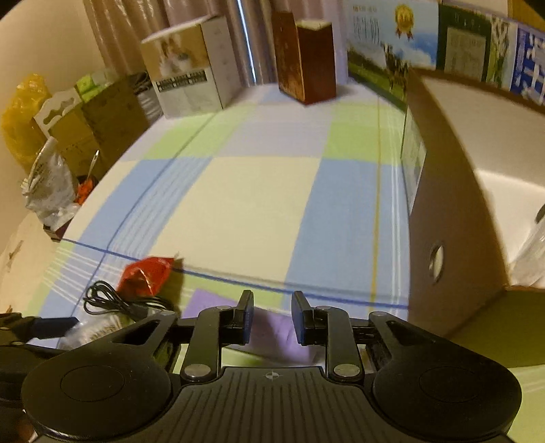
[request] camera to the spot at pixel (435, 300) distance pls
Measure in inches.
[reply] Estimated at 4.4 in.
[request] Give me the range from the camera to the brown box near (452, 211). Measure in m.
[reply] That's 0.103 m.
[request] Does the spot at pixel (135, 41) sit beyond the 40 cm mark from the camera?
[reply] Yes.
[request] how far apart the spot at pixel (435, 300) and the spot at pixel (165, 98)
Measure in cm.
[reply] Around 52.1 cm.
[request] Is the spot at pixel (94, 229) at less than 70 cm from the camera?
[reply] Yes.
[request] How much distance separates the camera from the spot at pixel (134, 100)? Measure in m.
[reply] It's about 1.001 m away.
